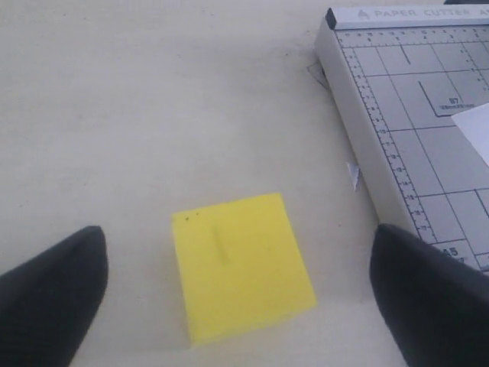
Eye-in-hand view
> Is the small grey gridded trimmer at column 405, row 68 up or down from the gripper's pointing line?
Up
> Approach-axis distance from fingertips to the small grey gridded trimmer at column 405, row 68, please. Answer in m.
Approx. 0.208 metres
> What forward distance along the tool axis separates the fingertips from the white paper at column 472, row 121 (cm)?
Approx. 17.4 centimetres
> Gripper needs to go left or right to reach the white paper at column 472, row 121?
Right
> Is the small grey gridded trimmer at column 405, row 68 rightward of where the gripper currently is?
Yep
